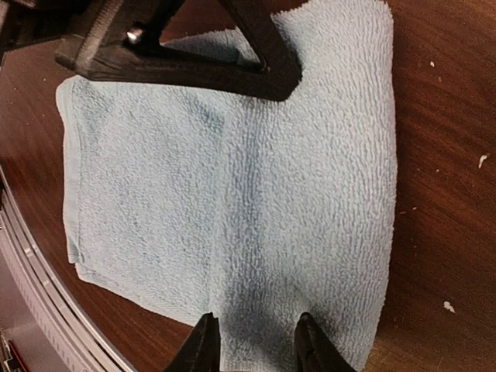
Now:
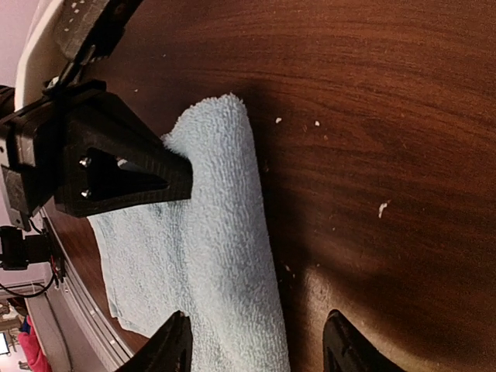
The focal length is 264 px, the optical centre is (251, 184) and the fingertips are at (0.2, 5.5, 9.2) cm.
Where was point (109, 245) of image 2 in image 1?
[86, 161]
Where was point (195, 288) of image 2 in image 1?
[273, 230]
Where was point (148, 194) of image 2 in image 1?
[228, 74]
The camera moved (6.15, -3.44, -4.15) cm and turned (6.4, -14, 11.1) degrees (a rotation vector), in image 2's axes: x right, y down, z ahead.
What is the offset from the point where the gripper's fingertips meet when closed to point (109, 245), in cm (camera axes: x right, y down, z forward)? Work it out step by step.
Match in image 1: (86, 161)
Lens distortion: noticeable, but triangulation still works here
With the camera's turn undone = (86, 161) rotated by (-6.4, 14, -11.1) degrees = (166, 214)
Parallax in x = 166 − 109 = 57 px
Pixels from centre = 166 − 251 = -85 px
Depth = (focal length × move right − pixels from centre × move ahead) / parallax = (264 × 6.15 − (-85) × (-4.15)) / 57 = (1623.6 − 352.75) / 57 = 1270.85 / 57 = 22.3 cm
Right of the camera ≈ -13.7 cm
Down from the camera ≈ 5.8 cm
Offset = (right, down, depth) − fingertips = (-13.7, 5.8, 22.3) − (0.2, 5.5, 9.2) = (-13.9, 0.3, 13.1) cm
Between the fingers? no
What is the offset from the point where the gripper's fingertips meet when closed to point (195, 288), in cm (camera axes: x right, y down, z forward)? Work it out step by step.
Match in image 1: (273, 230)
Lens distortion: small
With the camera's turn undone = (273, 230) rotated by (-6.4, 14, -11.1) degrees = (354, 252)
Parallax in x = 354 − 195 = 159 px
Pixels from centre = 354 − 251 = 103 px
Depth = (focal length × move right − pixels from centre × move ahead) / parallax = (264 × 6.15 − 103 × (-4.15)) / 159 = (1623.6 − (-427.45)) / 159 = 2051.05 / 159 = 12.9 cm
Right of the camera ≈ -2.9 cm
Down from the camera ≈ 5.5 cm
Offset = (right, down, depth) − fingertips = (-2.9, 5.5, 12.9) − (0.2, 5.5, 9.2) = (-3.1, 0.0, 3.7) cm
Between the fingers? no
